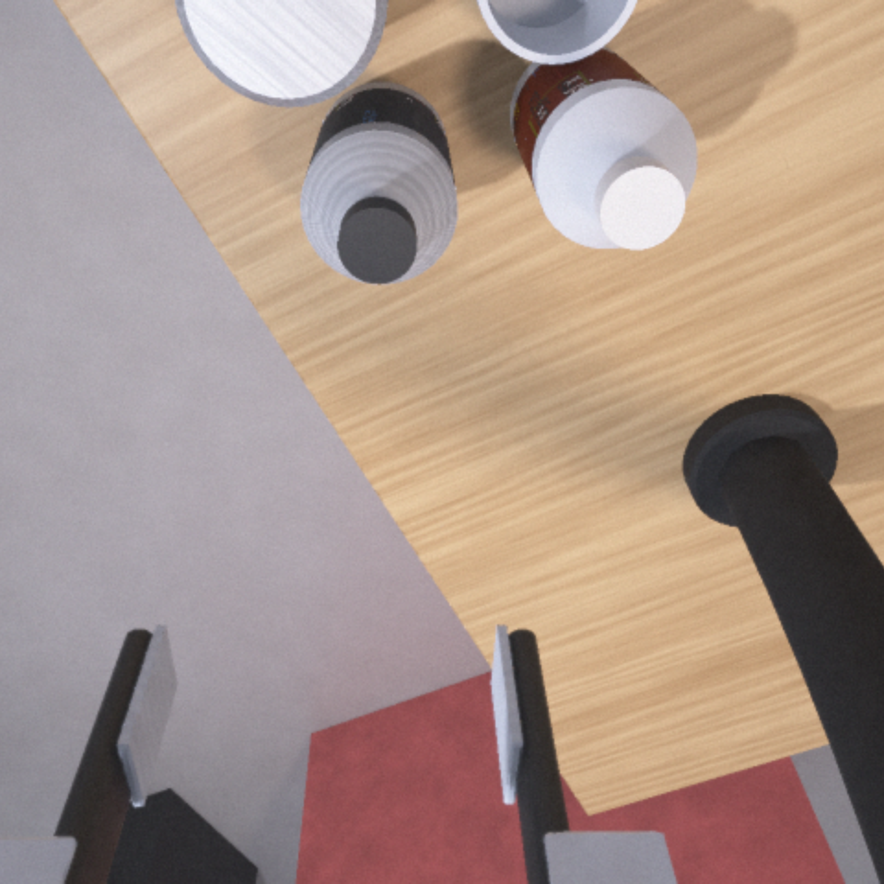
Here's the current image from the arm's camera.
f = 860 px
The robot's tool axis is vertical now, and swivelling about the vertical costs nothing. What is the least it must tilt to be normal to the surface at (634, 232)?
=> ~0°
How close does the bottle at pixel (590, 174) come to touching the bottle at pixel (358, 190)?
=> ~0.032 m
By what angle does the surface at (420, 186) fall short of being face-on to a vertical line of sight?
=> ~53°
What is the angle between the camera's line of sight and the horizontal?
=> ~56°
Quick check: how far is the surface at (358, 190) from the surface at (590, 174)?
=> ~0.088 m
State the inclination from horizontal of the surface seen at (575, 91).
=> ~90°
